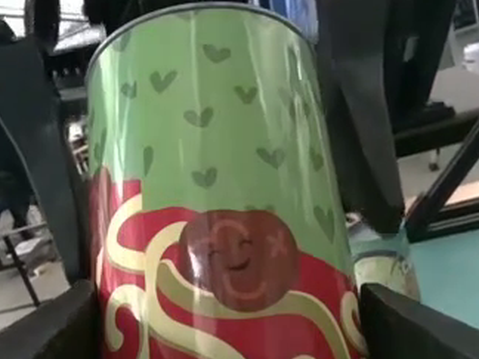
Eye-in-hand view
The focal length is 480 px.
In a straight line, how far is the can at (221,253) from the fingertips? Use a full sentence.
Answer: The gap between the jaw tips and the can at (221,253) is about 2.4 centimeters.
